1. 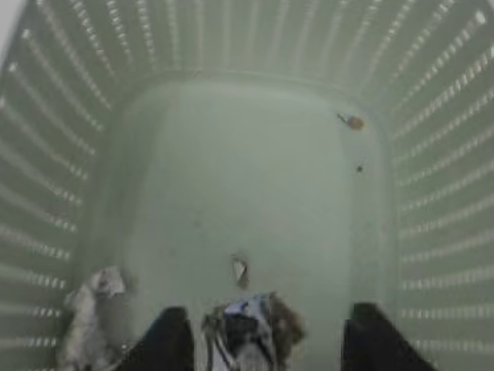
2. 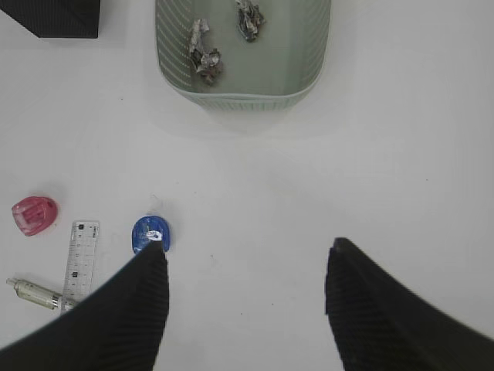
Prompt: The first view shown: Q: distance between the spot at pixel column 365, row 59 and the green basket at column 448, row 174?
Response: 60 mm

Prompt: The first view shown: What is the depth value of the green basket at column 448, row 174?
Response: 230 mm

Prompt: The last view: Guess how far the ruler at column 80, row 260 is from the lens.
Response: 409 mm

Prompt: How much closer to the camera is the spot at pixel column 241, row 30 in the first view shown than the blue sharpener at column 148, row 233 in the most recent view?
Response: 140 mm

